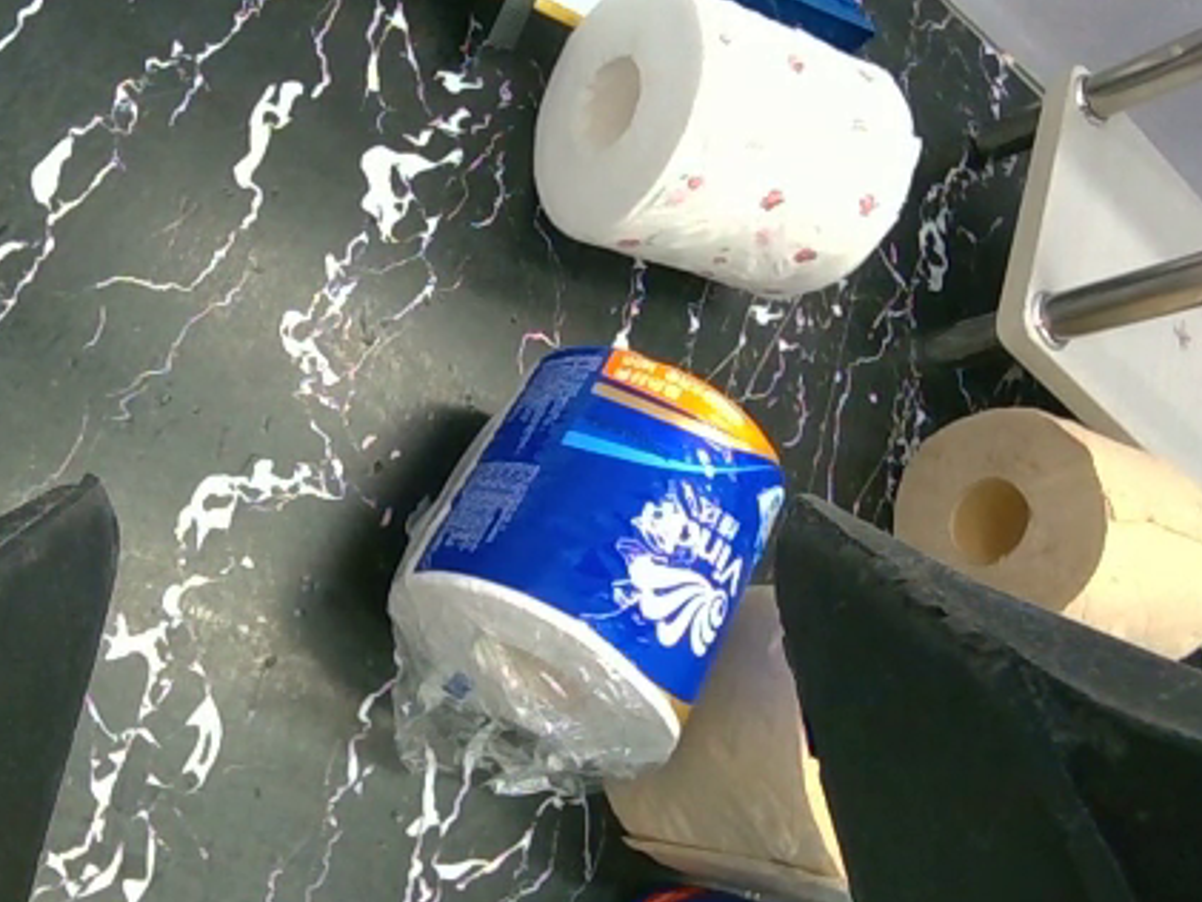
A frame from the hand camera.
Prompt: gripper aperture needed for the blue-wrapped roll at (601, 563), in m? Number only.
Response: 0.101

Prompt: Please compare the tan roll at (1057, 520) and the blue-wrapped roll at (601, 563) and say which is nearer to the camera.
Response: blue-wrapped roll

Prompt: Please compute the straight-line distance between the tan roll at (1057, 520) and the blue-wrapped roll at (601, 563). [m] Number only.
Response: 0.261

